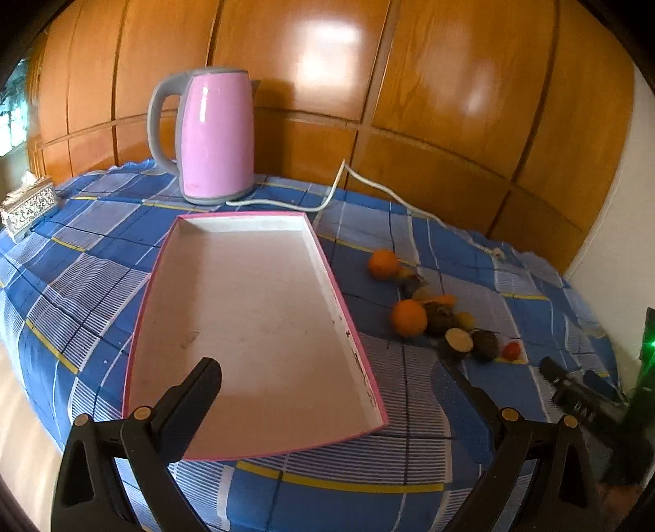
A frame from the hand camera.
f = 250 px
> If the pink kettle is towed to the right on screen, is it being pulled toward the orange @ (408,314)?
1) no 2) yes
2
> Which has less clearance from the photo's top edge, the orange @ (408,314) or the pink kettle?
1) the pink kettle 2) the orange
1
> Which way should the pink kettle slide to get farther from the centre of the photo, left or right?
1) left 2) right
1
